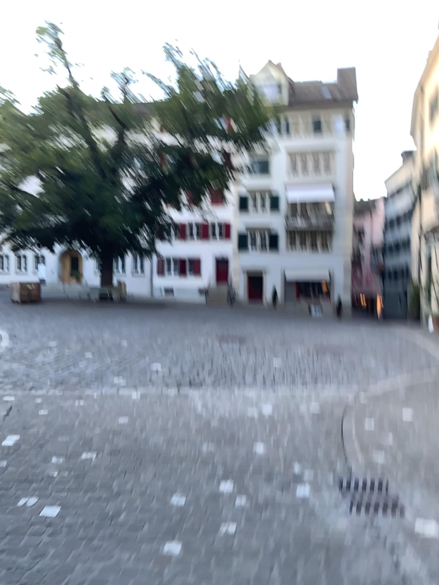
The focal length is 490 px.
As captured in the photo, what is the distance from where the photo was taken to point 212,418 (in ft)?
14.9

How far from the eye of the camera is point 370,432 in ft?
13.6

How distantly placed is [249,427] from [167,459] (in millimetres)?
972

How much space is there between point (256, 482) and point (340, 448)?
94cm

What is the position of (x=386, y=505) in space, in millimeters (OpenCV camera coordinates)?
(1017, 1327, 2957)

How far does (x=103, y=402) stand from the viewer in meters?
4.98

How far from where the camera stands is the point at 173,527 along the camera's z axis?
264 centimetres

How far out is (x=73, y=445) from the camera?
3797 millimetres

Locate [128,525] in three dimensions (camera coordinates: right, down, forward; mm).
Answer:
(-493, 1303, 2654)

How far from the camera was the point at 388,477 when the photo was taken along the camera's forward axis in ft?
10.9

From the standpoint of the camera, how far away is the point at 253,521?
8.98 feet

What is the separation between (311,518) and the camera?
2.78 metres

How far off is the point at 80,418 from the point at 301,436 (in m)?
2.00

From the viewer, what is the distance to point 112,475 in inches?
129

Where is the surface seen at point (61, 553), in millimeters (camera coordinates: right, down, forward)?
(-764, 1301, 2377)
